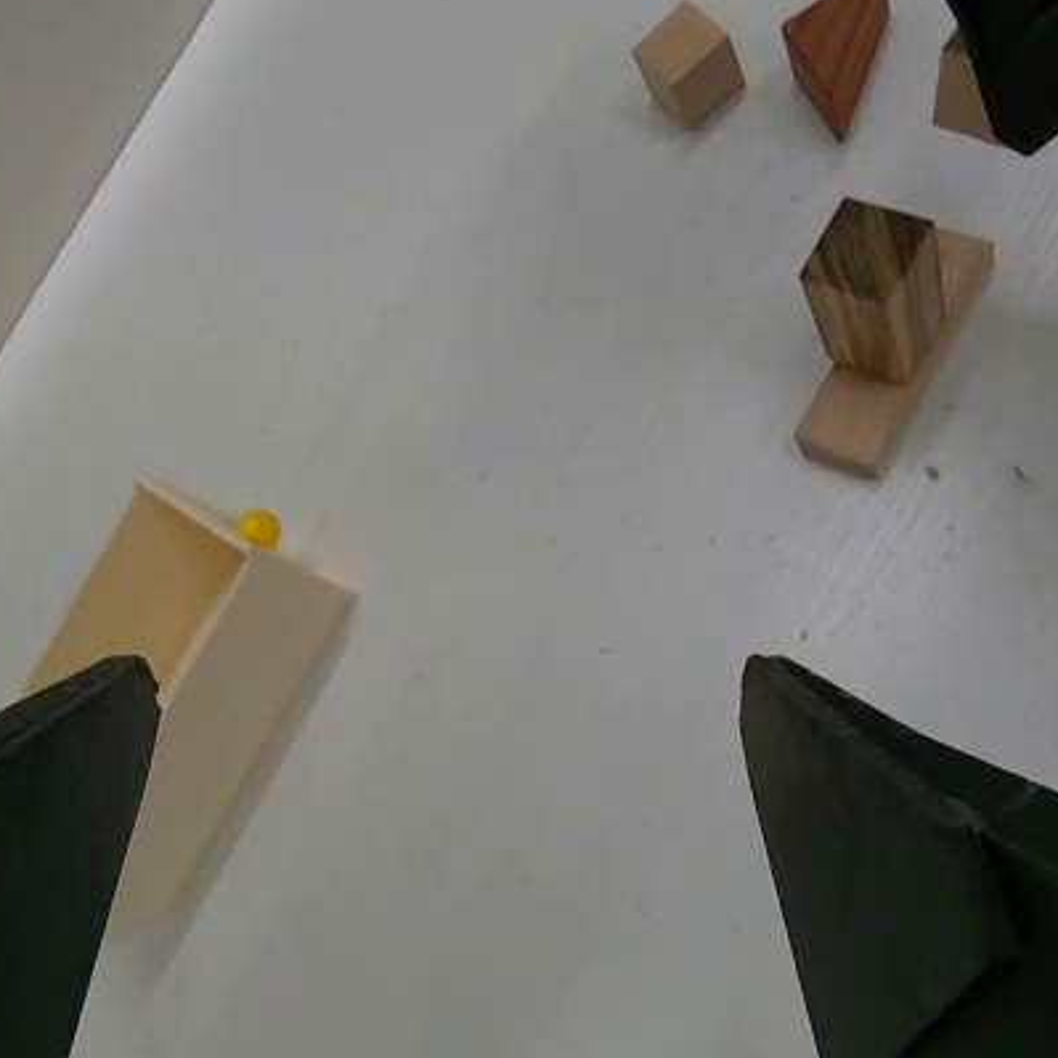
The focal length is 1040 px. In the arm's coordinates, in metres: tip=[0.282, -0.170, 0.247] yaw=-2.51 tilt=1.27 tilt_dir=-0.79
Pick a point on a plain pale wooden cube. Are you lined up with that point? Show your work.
Plain pale wooden cube: at (688, 59)
Where the gripper would land if it went straight down: (779, 824)
Offset right in the picture ≈ 0.003 m
Offset up in the picture ≈ 0.292 m
Picture right, in the arm's axes = (cos(yaw), sin(yaw)) = (cos(-2.51), sin(-2.51)) = (-0.807, -0.590)
Picture up, in the arm's axes = (-sin(yaw), cos(yaw)) = (0.590, -0.807)
Move = offset right × picture right + offset up × picture up = 0.003 × (-0.807, -0.590) + 0.292 × (0.590, -0.807) = (0.170, -0.237) m
Target = tip + move = (0.282, -0.170) + (0.170, -0.237) = (0.452, -0.407) m
Distance to move = √(0.170² + (-0.237)²) = 0.292 m
Lined up (within 0.02 m)? 0.292 ≥ 0.02, so no
